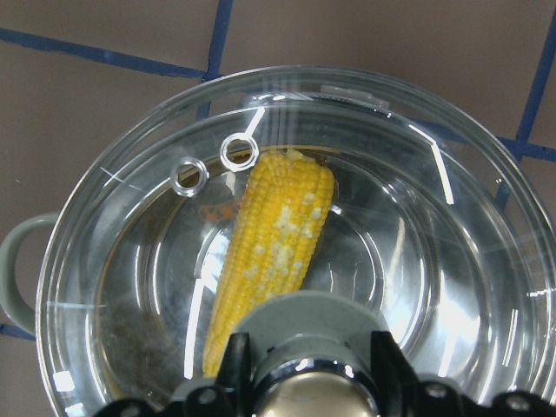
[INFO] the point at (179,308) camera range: 10.8 in
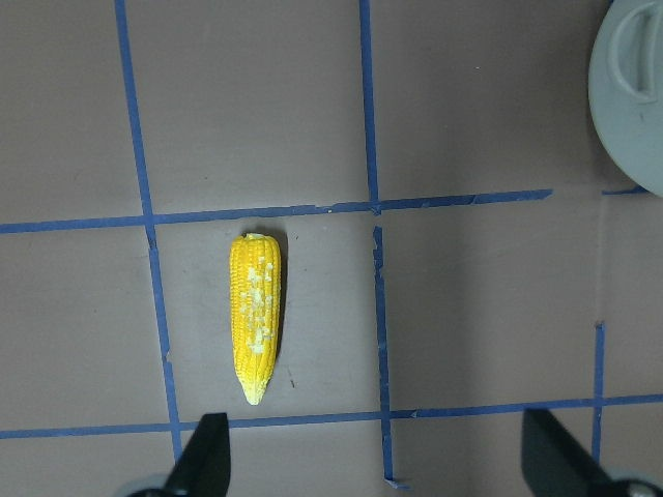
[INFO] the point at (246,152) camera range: 19.4 in
